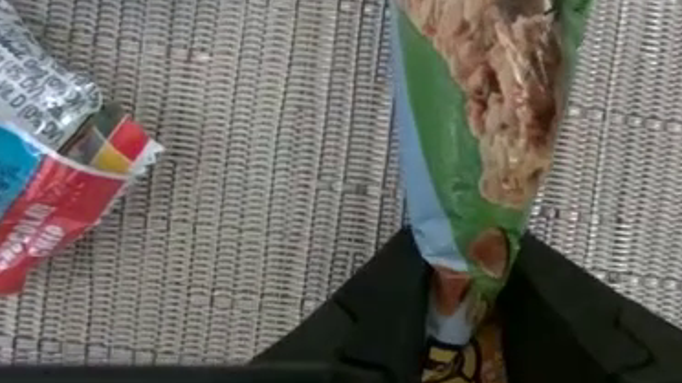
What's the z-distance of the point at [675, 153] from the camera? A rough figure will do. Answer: About 106 mm.
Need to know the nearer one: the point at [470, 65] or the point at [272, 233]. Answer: That's the point at [470, 65].
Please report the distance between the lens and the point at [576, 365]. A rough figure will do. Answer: It's about 63 mm away.
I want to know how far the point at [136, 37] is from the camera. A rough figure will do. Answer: 106 mm or so.
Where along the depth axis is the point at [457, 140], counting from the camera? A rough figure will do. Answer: The point at [457, 140] sits about 80 mm away.
